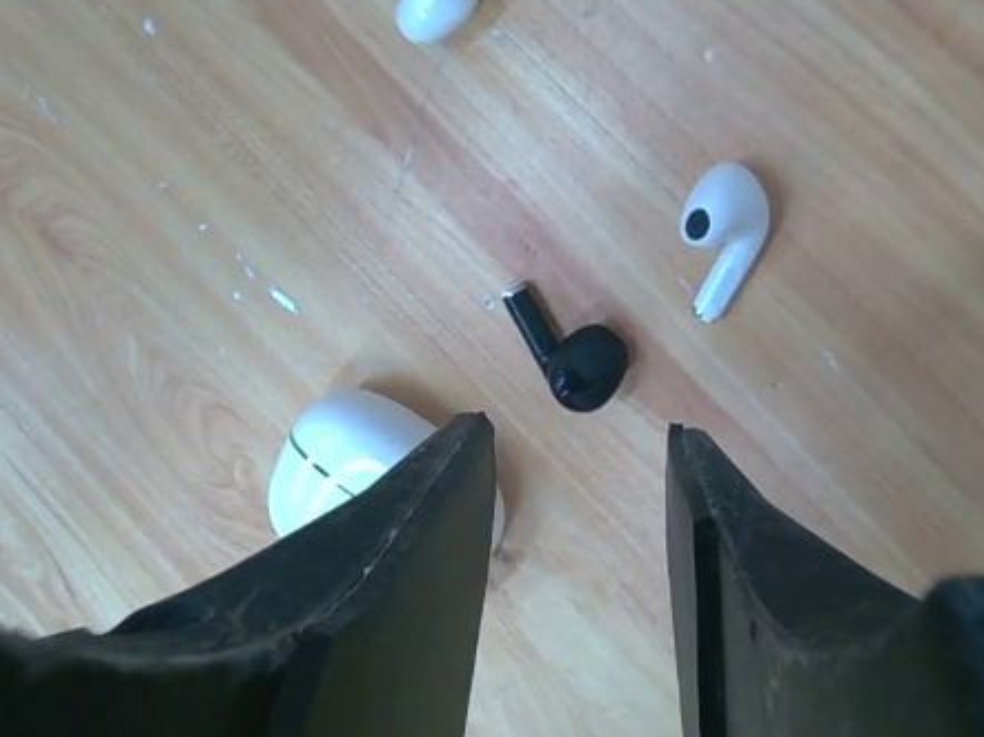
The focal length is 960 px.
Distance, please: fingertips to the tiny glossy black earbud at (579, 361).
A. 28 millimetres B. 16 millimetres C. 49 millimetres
C
